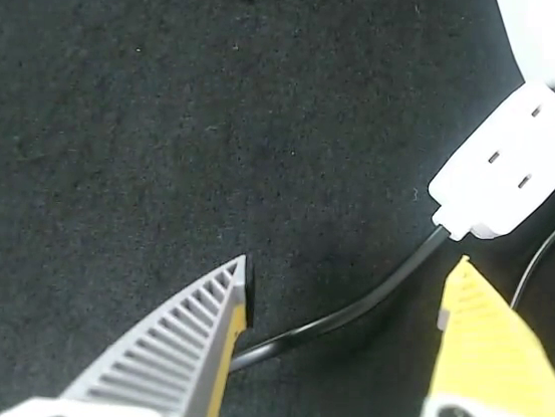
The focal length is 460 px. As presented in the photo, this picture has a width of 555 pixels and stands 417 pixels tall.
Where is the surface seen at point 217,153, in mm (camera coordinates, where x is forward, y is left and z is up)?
(173, 23, 21)

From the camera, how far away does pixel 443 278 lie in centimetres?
16.2

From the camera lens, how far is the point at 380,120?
173 millimetres

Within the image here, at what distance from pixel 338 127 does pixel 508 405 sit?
0.114m

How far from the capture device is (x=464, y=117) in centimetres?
17.2

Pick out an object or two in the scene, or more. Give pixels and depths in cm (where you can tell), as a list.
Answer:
- black cable (345, 315)
- white outlet socket (516, 164): 14.9 cm

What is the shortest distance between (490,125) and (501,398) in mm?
98

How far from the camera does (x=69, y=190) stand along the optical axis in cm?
17.2

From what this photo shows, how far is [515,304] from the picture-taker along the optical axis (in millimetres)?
159

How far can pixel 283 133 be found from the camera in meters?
0.173

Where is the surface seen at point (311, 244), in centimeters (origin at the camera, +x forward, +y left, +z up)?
(16.6, -1.2, -1.3)

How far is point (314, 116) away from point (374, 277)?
6.4 cm

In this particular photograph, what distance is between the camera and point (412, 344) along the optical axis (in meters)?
0.159

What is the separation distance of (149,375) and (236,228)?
0.084m

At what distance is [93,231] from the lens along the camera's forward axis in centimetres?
16.9

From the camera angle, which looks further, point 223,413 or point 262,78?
point 262,78
